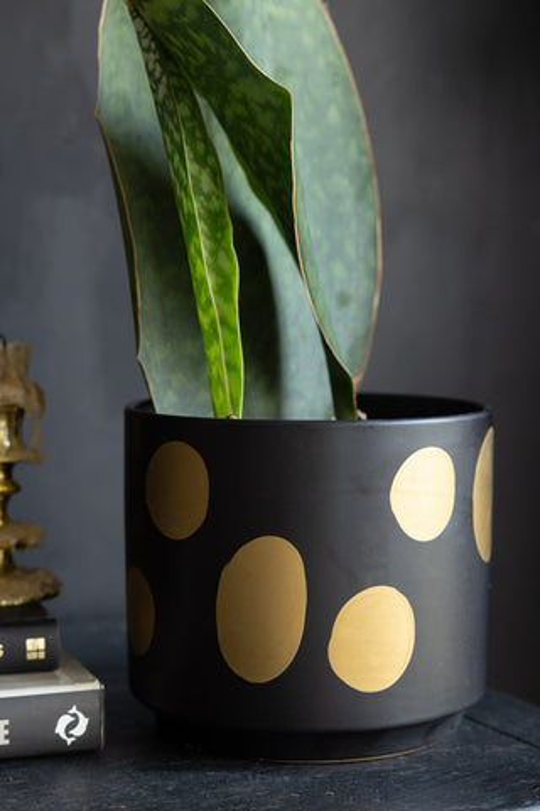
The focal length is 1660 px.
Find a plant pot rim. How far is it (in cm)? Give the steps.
Pixel: (368, 406)
Opposite edges: (125, 409), (490, 409)
Span in pixels = 490 - 125 = 365 px
Real span ≈ 18.9 cm
Distance from the camera = focal length · real span / span in pixels = 1660 · 18.9 / 365 = 86.0 cm
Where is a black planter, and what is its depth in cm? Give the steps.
Pixel: (309, 575)
Opposite edges: (130, 615), (488, 534)
Span in pixels = √((488 - 130)² + (615 - 534)²) = 367 px
Real span ≈ 16.2 cm
Distance from the camera = focal length · real span / span in pixels = 1660 · 16.2 / 367 = 73.3 cm
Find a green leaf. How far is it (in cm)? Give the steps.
Pixel: (199, 222)
Opposite edges: (132, 9), (240, 414)
Span in pixels = √((240 - 132)² + (414 - 9)²) = 419 px
Real span ≈ 19.1 cm
Distance from the camera = focal length · real span / span in pixels = 1660 · 19.1 / 419 = 75.7 cm
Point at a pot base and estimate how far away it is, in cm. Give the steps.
Pixel: (309, 740)
Opposite edges: (164, 737), (454, 730)
Span in pixels = √((454 - 164)² + (737 - 730)²) = 290 px
Real span ≈ 13.1 cm
Distance from the camera = focal length · real span / span in pixels = 1660 · 13.1 / 290 = 75.0 cm
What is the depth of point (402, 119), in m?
1.050
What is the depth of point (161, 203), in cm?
80.4
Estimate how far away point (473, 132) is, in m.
1.069
